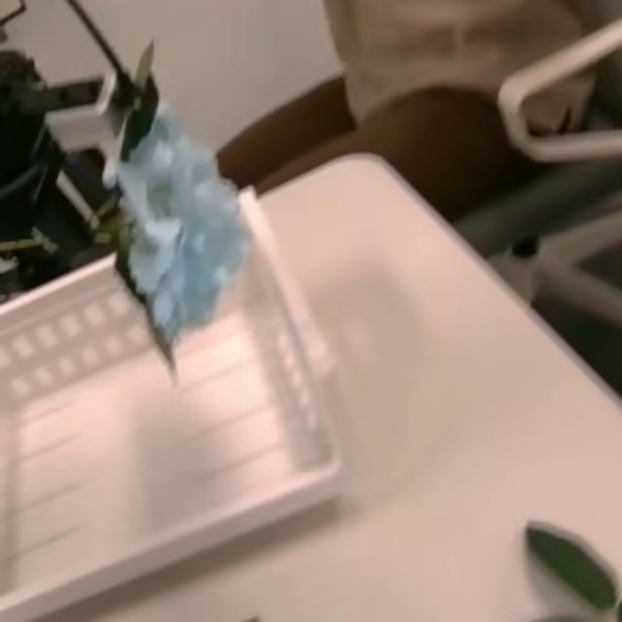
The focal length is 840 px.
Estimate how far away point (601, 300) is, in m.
1.477
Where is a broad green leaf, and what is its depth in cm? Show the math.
Location: (571, 563)
Edges: (528, 527), (617, 601)
Size in pixels = sqrt((617 - 528)^2 + (601 - 527)^2) = 116 px
Physical size ≈ 6.8 cm
Distance = focal length * physical size / size in pixels = 840 * 6.8 / 116 = 49.2 cm
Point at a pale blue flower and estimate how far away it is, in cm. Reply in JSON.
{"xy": [195, 263], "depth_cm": 53.1}
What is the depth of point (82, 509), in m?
0.696
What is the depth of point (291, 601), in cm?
56.9
